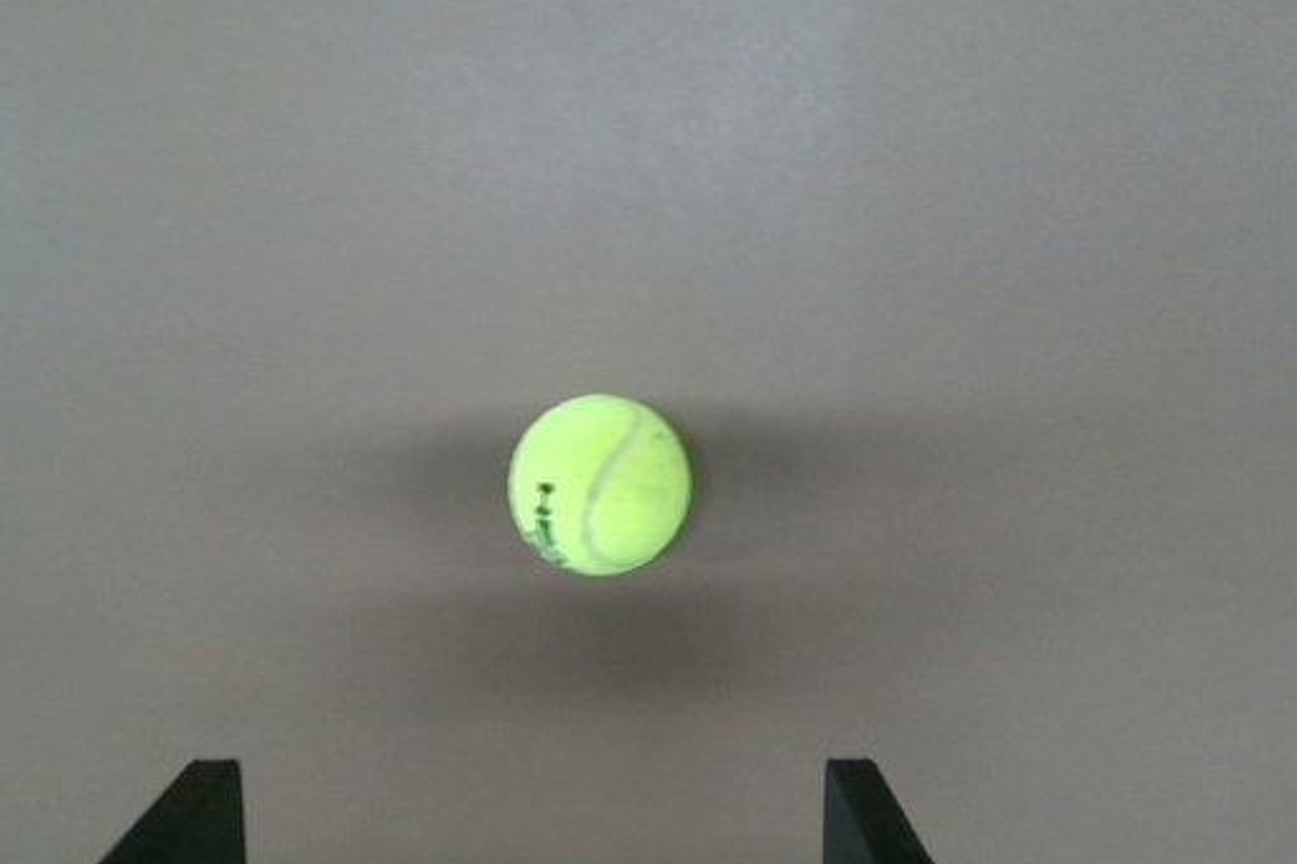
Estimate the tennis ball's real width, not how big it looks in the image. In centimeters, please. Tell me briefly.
6.4 centimeters, roughly.
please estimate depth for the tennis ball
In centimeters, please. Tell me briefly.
It's about 34.0 centimeters away.
